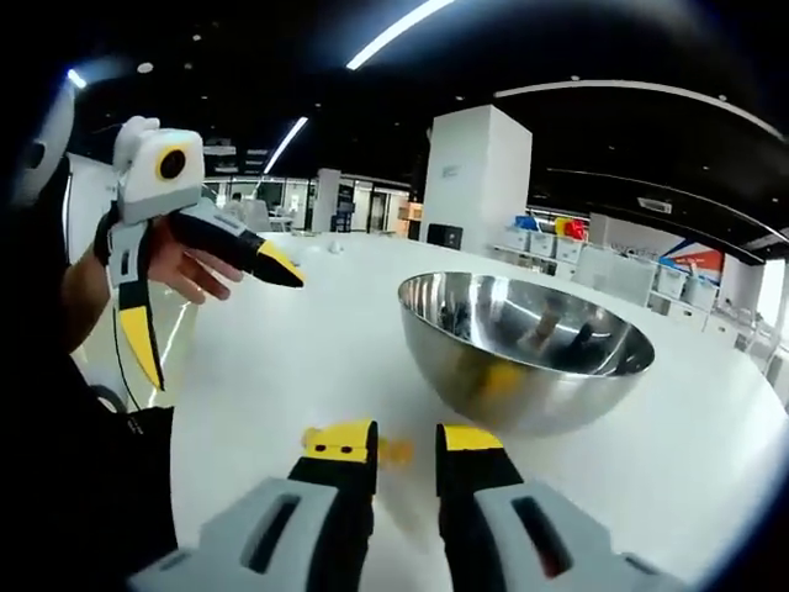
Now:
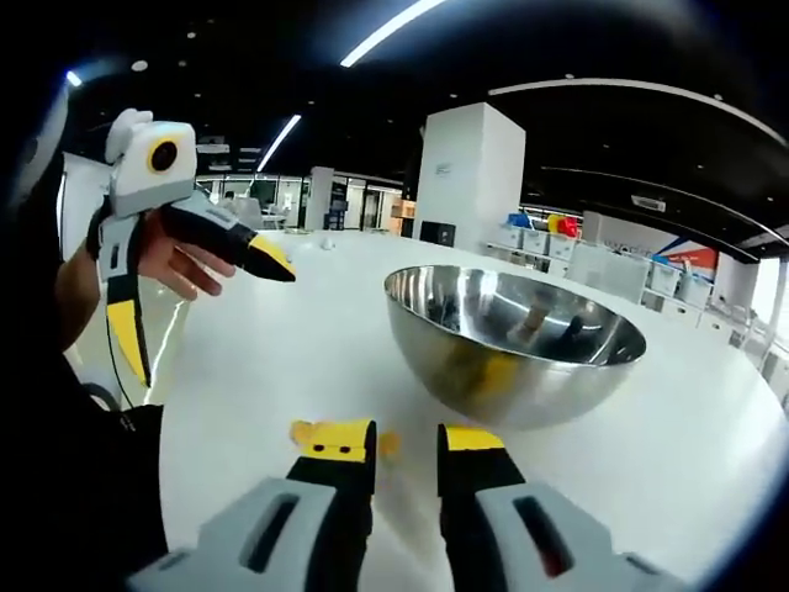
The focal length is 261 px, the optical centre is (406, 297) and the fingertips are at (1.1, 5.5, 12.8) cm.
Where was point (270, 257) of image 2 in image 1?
[279, 263]
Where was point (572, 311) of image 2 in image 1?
[582, 318]
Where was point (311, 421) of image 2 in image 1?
[321, 427]
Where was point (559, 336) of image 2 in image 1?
[568, 343]
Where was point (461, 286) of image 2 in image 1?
[473, 293]
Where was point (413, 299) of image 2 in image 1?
[426, 306]
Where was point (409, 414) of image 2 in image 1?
[420, 421]
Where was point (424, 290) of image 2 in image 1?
[437, 298]
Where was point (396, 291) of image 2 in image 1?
[409, 299]
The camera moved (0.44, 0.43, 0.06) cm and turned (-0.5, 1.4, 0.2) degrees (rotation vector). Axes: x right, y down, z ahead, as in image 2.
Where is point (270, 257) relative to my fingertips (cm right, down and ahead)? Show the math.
Match in image 1: (279, 263)
Lens distortion: too large to triangulate
Depth by eye ≈ 18.8 cm
Right of the camera ≈ -11.0 cm
Down from the camera ≈ -3.3 cm
Offset = (right, down, depth) - fingertips = (-11.0, -3.3, 18.8) - (1.1, 5.5, 12.8) = (-12.1, -8.8, 6.0) cm
Between the fingers? no
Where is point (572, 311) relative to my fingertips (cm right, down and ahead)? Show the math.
Match in image 1: (582, 318)
Lens distortion: too large to triangulate
Depth by eye ≈ 19.9 cm
Right of the camera ≈ 14.9 cm
Down from the camera ≈ 1.2 cm
Offset = (right, down, depth) - fingertips = (14.9, 1.2, 19.9) - (1.1, 5.5, 12.8) = (13.8, -4.3, 7.1) cm
Between the fingers? no
